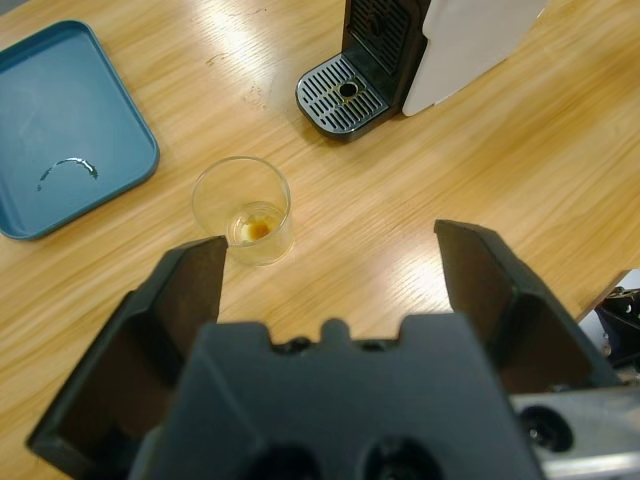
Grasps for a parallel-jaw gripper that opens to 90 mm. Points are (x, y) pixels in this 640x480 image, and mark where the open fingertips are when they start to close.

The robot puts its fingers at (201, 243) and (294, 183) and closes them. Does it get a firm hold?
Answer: Yes

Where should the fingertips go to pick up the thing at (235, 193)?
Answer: [[195, 233], [295, 185]]

